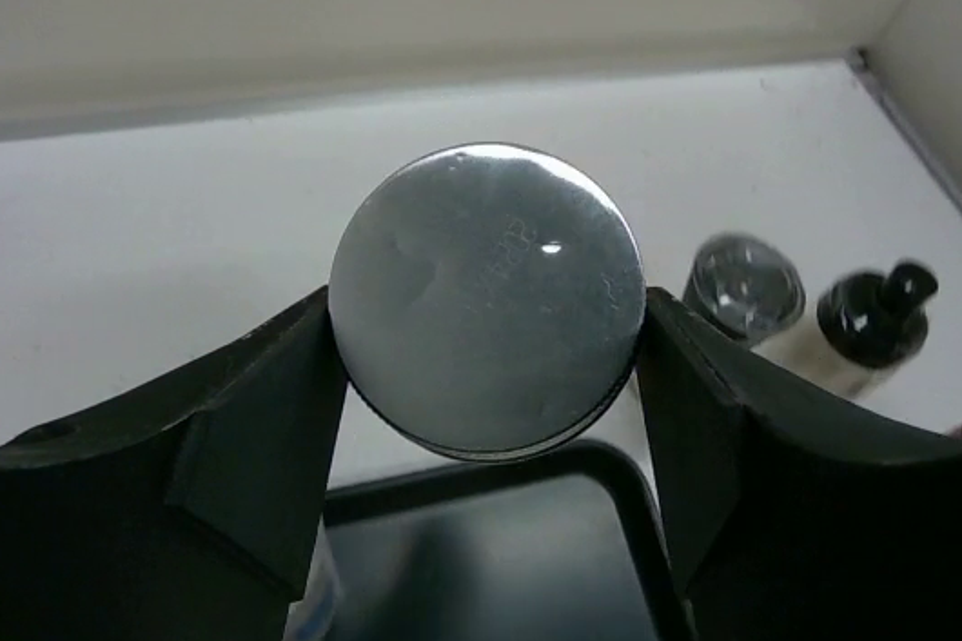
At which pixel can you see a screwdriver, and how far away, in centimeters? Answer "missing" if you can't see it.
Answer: missing
At which pixel can you see a silver-lidded jar, and how far away, in centimeters? Answer "missing" if you can't see it.
Answer: (487, 287), 12.7 cm
